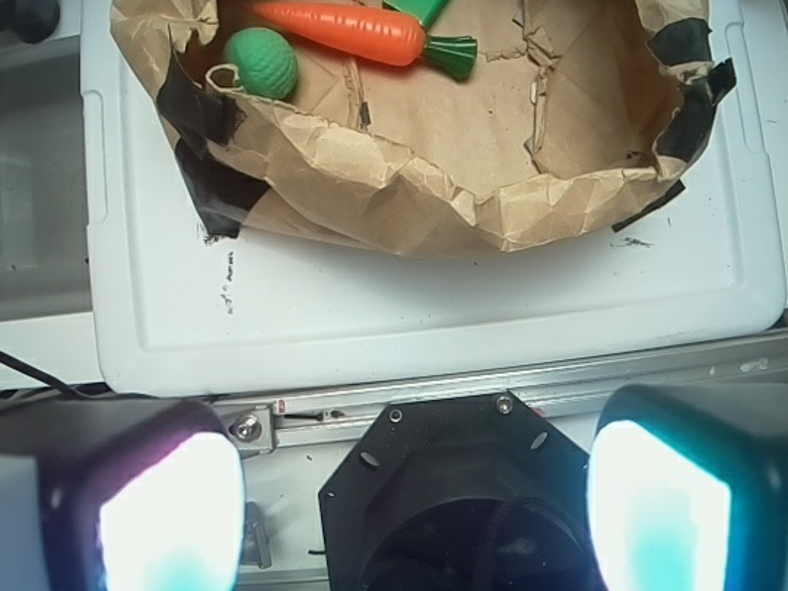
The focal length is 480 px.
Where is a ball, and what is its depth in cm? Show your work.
Position in the image: (261, 63)
Edges: (223, 52), (298, 71)
Size in pixels = sqrt((298 - 223)**2 + (71 - 52)**2) = 77 px
True size ~ 3.9 cm
Depth = focal length * true size / size in pixels = 480 * 3.9 / 77 = 24.3 cm
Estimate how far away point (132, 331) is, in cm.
27.9
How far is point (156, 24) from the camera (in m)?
0.188
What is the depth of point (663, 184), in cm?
16.8
